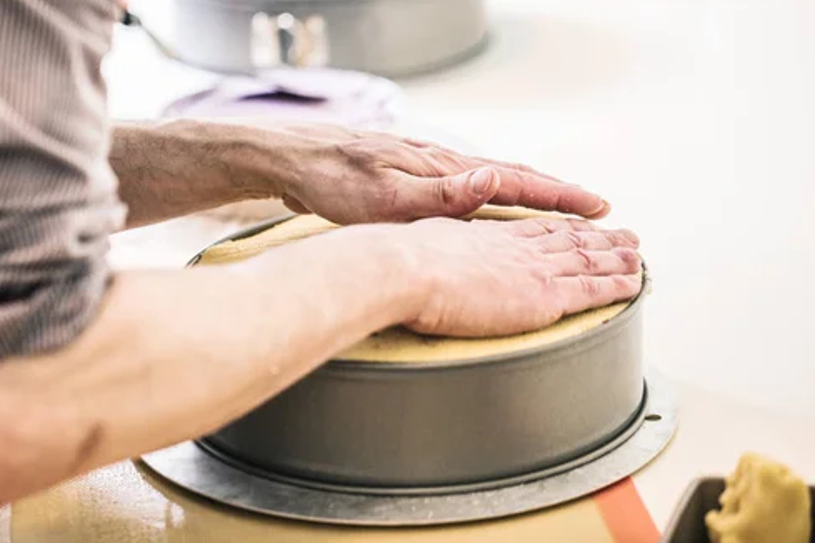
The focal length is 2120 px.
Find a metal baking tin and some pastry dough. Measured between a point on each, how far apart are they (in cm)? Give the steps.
Metal baking tin: at (420, 510), depth ≈ 113.7 cm
Pastry dough: at (404, 337), depth ≈ 115.7 cm
Offset in the image plane ≈ 9.2 cm
Depth offset = 115.7 − 113.7 = 2.0 cm
Straight-line distance = √(offset in the image plane² + depth offset²) = √(9.2² + 2.0²) = 9.4 cm
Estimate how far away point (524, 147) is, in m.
1.63
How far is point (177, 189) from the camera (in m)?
1.34
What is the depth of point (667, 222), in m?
1.49
